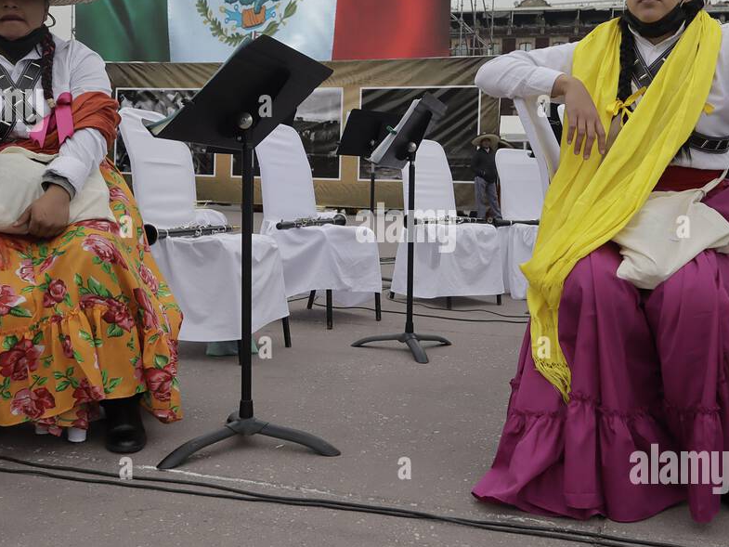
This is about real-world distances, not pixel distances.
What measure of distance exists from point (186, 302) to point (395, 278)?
7.32 feet

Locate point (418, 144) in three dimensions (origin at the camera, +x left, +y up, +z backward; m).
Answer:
(-0.33, 0.78, -4.60)

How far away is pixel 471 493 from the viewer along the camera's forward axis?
7.58ft

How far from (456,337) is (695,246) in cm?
284

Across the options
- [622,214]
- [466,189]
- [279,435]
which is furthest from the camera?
[466,189]

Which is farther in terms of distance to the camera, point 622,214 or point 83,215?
point 83,215

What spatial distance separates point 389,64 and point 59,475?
41.6 ft

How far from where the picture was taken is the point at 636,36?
8.28ft

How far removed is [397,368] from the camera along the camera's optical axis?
407 centimetres

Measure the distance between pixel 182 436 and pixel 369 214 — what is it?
3.00m

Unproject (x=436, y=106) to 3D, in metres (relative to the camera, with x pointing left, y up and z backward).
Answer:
(-0.43, 1.00, -4.52)

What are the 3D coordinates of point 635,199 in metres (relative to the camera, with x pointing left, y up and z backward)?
(-0.84, 0.23, -2.29)

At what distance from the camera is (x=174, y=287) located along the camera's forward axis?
3948 mm

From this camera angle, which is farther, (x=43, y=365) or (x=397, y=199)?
(x=397, y=199)

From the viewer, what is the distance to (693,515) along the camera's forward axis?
2068mm

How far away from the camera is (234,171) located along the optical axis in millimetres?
16263

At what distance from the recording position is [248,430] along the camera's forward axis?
2726 millimetres

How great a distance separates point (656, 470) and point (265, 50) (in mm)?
1801

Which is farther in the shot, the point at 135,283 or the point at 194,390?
the point at 194,390

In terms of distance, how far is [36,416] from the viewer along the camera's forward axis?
2637mm

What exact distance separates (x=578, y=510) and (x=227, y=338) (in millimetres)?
2318

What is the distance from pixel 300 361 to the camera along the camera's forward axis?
4.19 meters

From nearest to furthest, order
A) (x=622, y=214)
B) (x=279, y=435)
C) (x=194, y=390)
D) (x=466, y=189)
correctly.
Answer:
(x=622, y=214) < (x=279, y=435) < (x=194, y=390) < (x=466, y=189)
